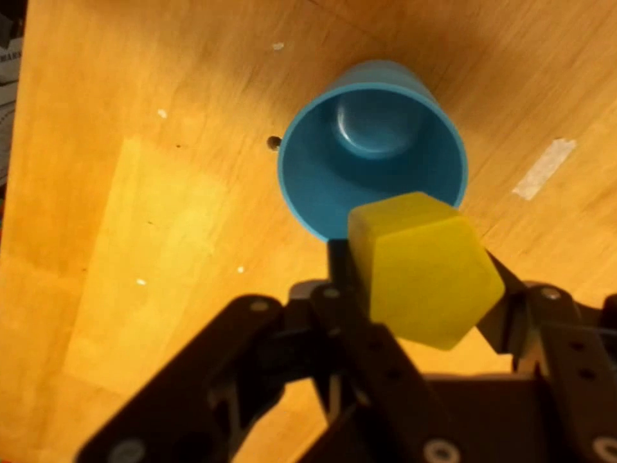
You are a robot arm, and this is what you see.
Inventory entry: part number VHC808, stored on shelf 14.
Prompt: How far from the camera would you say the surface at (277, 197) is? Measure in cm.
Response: 31.6 centimetres

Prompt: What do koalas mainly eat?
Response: Eucalyptus leaves

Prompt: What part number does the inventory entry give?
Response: The part number is VHC808.

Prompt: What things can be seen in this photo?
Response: There is a yellow block, a blue cup, a black gripper and a wooden surface.

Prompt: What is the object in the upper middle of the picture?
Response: It is a blue cup.

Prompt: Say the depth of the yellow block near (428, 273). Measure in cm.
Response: 12.9 centimetres

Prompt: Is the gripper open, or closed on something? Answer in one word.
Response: Closed

